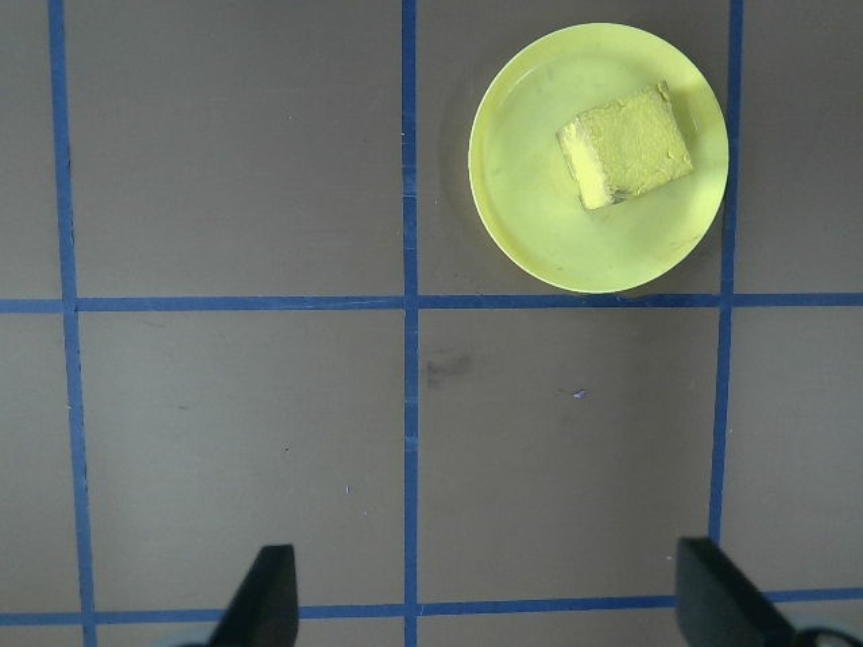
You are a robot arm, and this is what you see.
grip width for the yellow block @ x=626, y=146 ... 76 millimeters.
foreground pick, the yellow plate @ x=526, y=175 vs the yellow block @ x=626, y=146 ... The yellow block.
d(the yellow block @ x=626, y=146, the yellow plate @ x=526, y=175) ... 80 millimeters.
